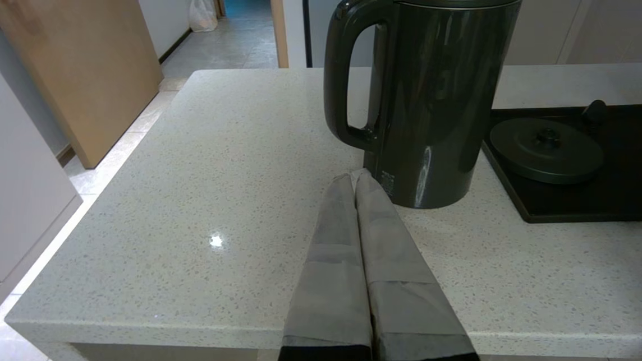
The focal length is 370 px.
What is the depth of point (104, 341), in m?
0.36
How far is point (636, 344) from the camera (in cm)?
32.2
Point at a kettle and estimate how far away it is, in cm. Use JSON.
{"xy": [437, 101], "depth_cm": 35.9}
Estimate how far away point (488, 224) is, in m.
0.43
